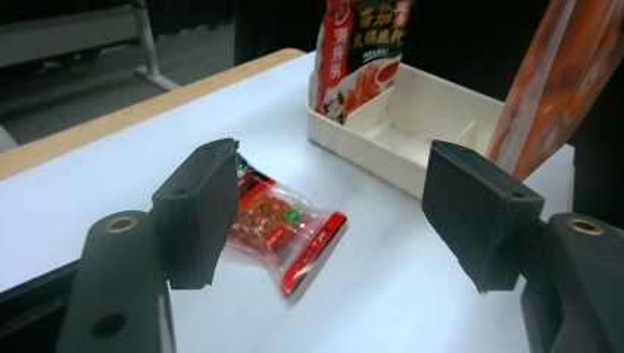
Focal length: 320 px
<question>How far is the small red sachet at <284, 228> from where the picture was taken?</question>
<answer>approximately 0.296 metres</answer>
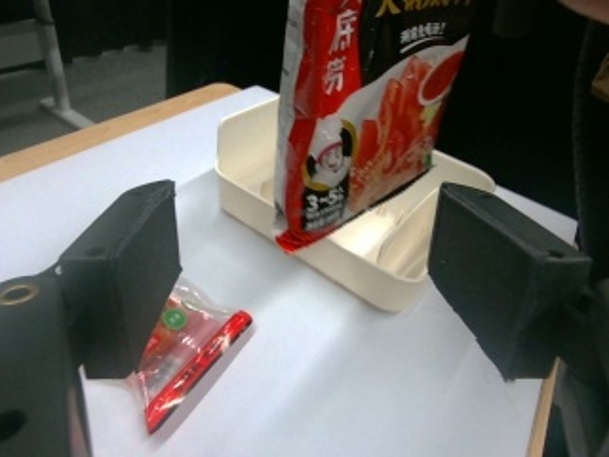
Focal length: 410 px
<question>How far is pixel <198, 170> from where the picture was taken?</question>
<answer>approximately 0.476 metres</answer>
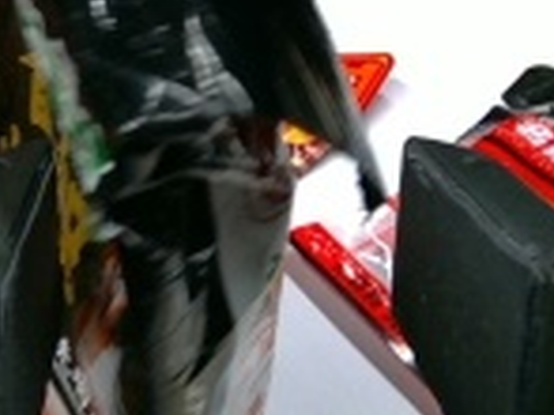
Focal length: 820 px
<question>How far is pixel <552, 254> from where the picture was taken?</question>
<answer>approximately 0.077 metres</answer>
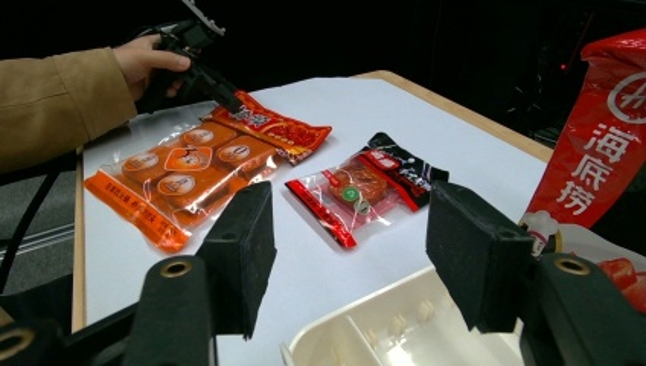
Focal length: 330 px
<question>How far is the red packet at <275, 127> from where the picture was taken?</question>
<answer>approximately 0.471 metres</answer>
